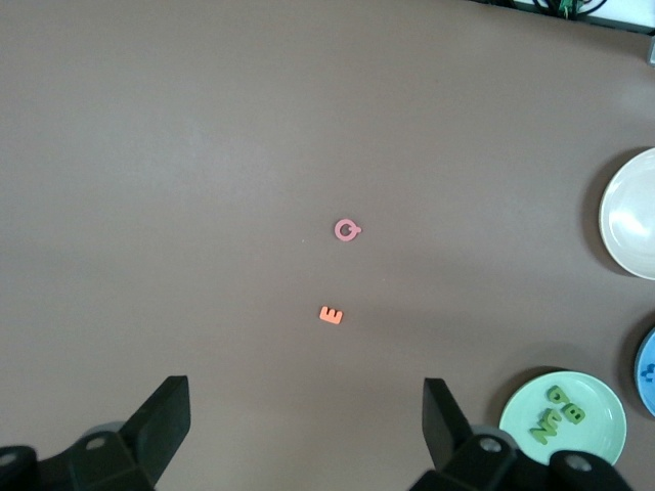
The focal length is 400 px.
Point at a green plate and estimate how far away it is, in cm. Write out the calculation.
Location: (565, 409)
Endpoints: (501, 417), (624, 417)
Span in the image = 624 - 501 = 123 px
Physical span ≈ 19.0 cm
Distance = focal length × physical span / span in the image = 400 × 19.0 / 123 = 61.8 cm
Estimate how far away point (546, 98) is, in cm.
58.0
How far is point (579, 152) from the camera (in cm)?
58.9
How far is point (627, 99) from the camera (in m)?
0.580
